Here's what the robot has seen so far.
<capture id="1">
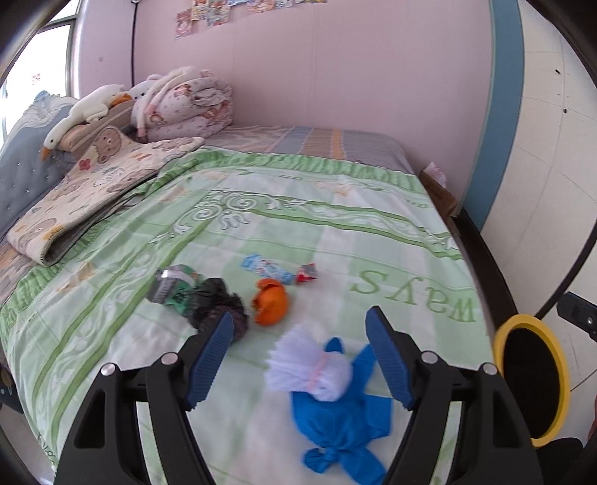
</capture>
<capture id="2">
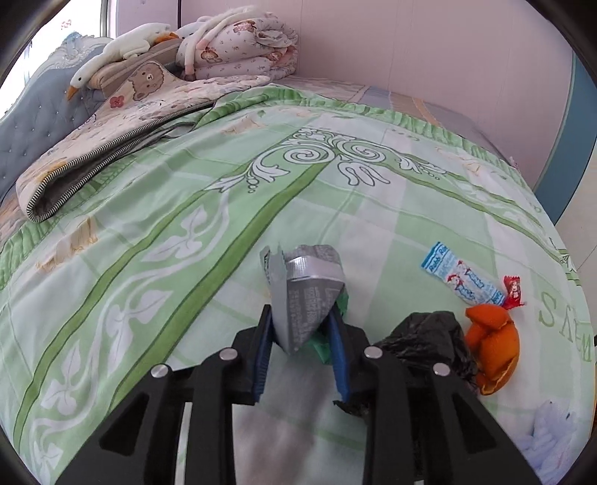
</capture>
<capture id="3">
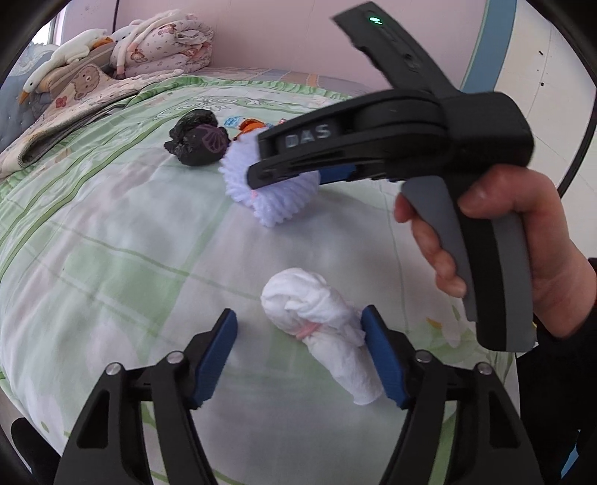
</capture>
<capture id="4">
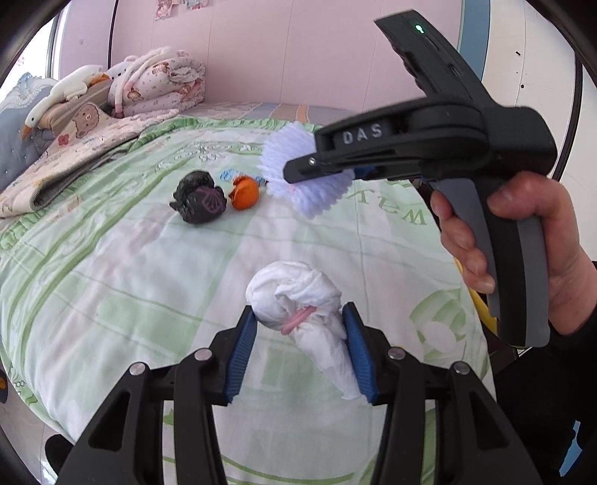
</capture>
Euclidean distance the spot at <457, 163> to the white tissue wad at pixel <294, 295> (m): 0.10
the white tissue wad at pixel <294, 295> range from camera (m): 0.11
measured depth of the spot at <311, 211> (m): 0.18
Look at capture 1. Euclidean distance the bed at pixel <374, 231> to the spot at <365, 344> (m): 0.24
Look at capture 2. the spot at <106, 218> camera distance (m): 0.19
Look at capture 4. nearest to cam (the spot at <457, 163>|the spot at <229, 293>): spot at <457, 163>
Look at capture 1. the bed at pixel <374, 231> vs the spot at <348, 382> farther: bed at pixel <374, 231>
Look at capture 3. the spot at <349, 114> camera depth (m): 0.08
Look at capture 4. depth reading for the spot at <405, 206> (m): 0.41
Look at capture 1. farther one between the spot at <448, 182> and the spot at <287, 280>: spot at <448, 182>
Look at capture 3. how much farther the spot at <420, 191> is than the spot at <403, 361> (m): 0.03
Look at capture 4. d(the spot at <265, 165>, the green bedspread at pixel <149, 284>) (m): 0.17
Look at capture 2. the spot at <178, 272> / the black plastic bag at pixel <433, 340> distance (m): 0.17
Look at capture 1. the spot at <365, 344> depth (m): 0.25
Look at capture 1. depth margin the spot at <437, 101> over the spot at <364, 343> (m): 0.79
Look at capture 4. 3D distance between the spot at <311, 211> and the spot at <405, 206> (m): 0.31
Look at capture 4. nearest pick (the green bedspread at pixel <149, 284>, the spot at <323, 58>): green bedspread at pixel <149, 284>
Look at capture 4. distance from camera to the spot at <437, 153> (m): 0.08
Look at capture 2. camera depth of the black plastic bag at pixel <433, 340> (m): 0.08
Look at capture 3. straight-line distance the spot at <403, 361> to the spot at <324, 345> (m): 0.04
